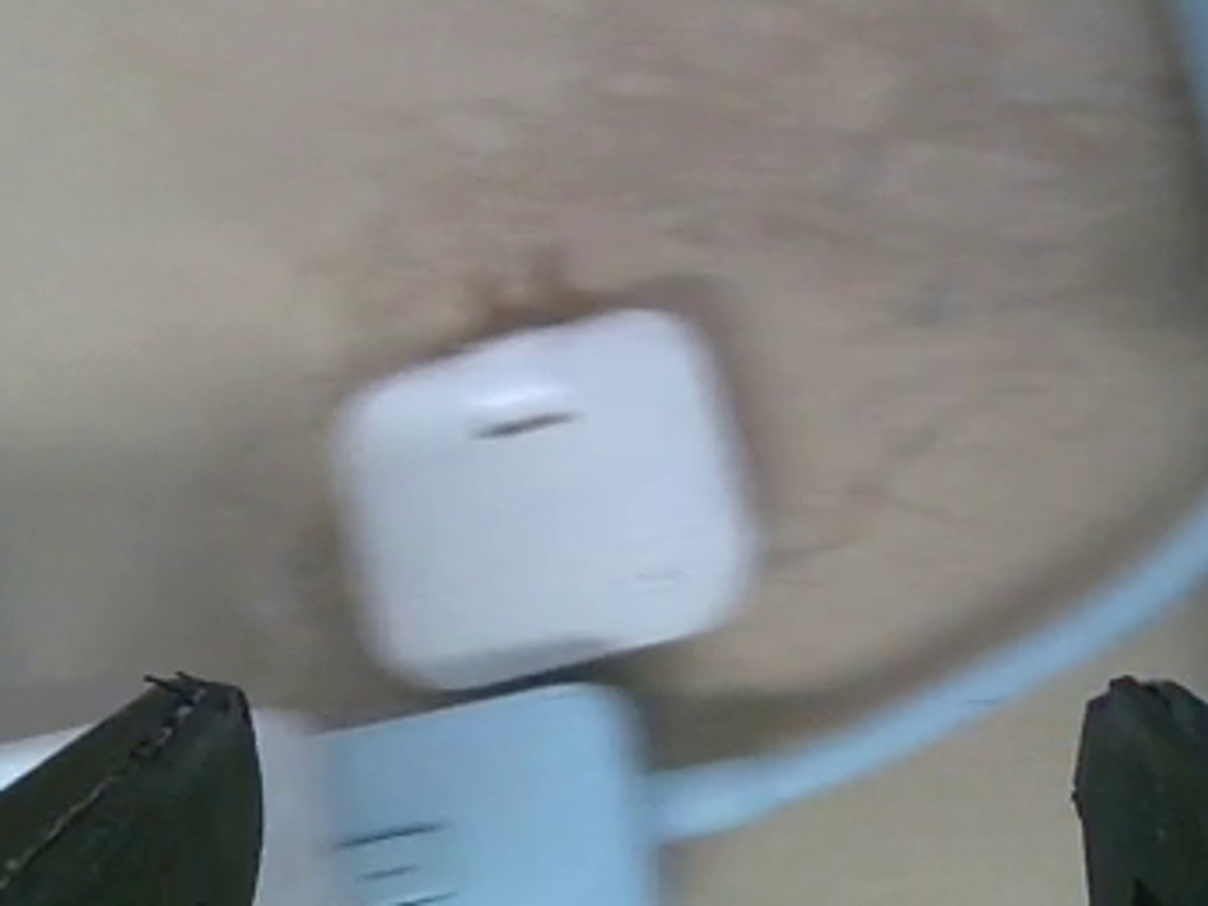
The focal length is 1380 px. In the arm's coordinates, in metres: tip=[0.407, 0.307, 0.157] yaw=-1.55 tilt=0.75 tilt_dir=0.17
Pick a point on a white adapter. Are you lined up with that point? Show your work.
White adapter: pixel (544, 494)
Spot straight below the gripper: (789, 721)
Offset right in the image ≈ -0.039 m
Offset up in the image ≈ 0.037 m
Image right, in the arm's axes = (cos(yaw), sin(yaw)) = (cos(-1.55), sin(-1.55)) = (0.021, -1.000)
Image up, in the arm's axes = (-sin(yaw), cos(yaw)) = (1.000, 0.021)
Move = offset right × image right + offset up × image up = -0.039 × (0.021, -1.000) + 0.037 × (1.000, 0.021) = (0.036, 0.040) m
Target = tip + move = (0.407, 0.307) + (0.036, 0.040) = (0.443, 0.347) m
Length of the move = √(0.036² + 0.040²) = 0.054 m
Lined up (within 0.02 m)? 0.054 ≥ 0.02, so no
